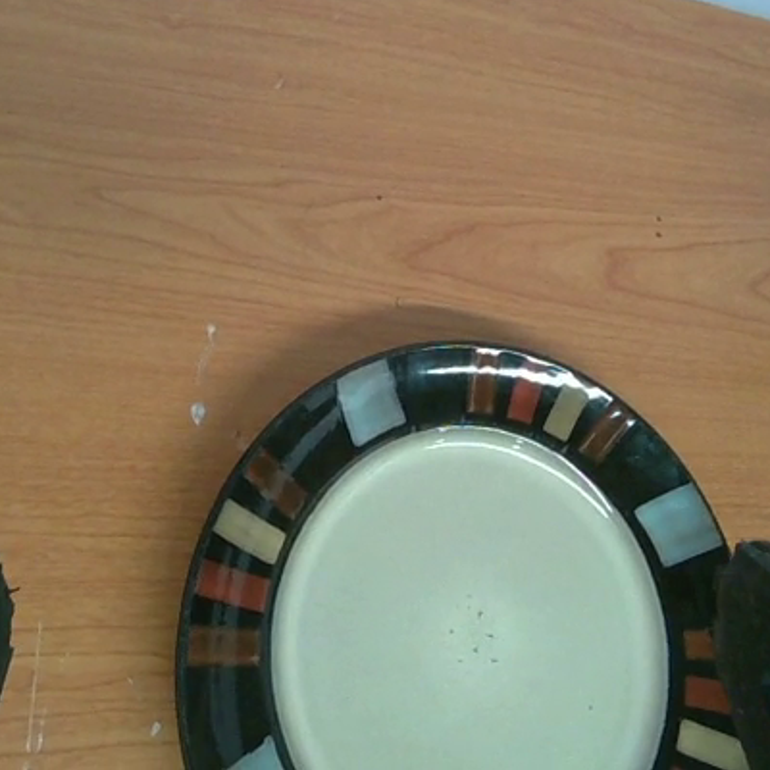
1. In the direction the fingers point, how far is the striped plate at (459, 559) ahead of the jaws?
5.9 inches
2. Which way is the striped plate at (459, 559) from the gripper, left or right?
right
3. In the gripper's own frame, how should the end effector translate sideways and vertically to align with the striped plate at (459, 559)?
right by 1.5 inches, down by 5.3 inches
